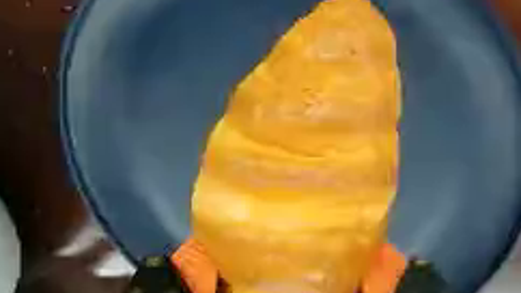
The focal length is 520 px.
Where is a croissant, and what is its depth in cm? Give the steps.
Pixel: (306, 143)
Edges: (203, 156), (388, 208)
Apparent size = √((388 - 203)² + (208 - 156)²) = 192 px
Actual size ≈ 5.5 cm
Depth = focal length · actual size / apparent size = 520 · 5.5 / 192 = 14.9 cm
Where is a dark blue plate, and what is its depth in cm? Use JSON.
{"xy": [466, 130], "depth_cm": 24.5}
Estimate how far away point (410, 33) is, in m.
0.230
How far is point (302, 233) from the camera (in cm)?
14.1
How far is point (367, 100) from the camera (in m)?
0.134
